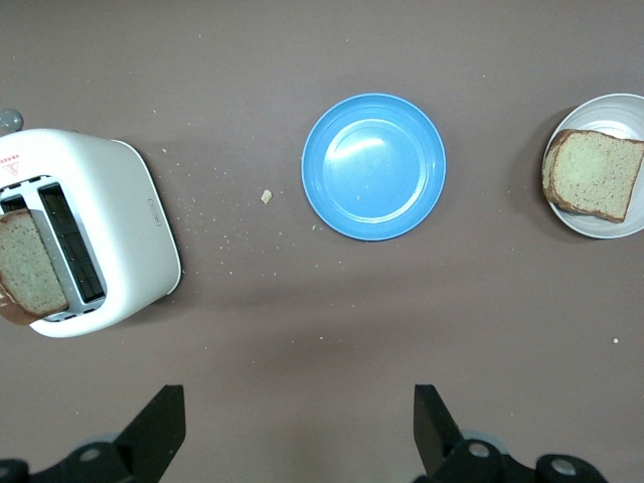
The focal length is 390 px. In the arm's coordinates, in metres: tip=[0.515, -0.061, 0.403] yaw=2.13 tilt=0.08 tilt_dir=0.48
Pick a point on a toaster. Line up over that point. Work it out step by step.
Toaster: pixel (86, 186)
Going straight down, the gripper lands at: (319, 242)
Offset right in the image ≈ -0.238 m
Offset up in the image ≈ 0.087 m
Image right, in the arm's axes = (cos(yaw), sin(yaw)) = (cos(2.13), sin(2.13)) = (-0.531, 0.848)
Image up, in the arm's axes = (-sin(yaw), cos(yaw)) = (-0.848, -0.531)
Move = offset right × image right + offset up × image up = -0.238 × (-0.531, 0.848) + 0.087 × (-0.848, -0.531) = (0.053, -0.248) m
Goal = tip + move = (0.515, -0.061) + (0.053, -0.248) = (0.568, -0.309) m
Distance to move = √(0.053² + (-0.248)²) = 0.254 m
Lined up already (within 0.02 m)? 0.254 ≥ 0.02, so no
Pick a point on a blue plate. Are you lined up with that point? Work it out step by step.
Blue plate: pixel (374, 151)
Going straight down, the gripper lands at: (319, 242)
Offset right in the image ≈ 0.080 m
Offset up in the image ≈ 0.128 m
Image right, in the arm's axes = (cos(yaw), sin(yaw)) = (cos(2.13), sin(2.13)) = (-0.531, 0.848)
Image up, in the arm's axes = (-sin(yaw), cos(yaw)) = (-0.848, -0.531)
Move = offset right × image right + offset up × image up = 0.080 × (-0.531, 0.848) + 0.128 × (-0.848, -0.531) = (-0.151, 0.000) m
Goal = tip + move = (0.515, -0.061) + (-0.151, 0.000) = (0.364, -0.061) m
Distance to move = √((-0.151)² + 0.000²) = 0.151 m
Lined up (within 0.02 m)? 0.151 ≥ 0.02, so no
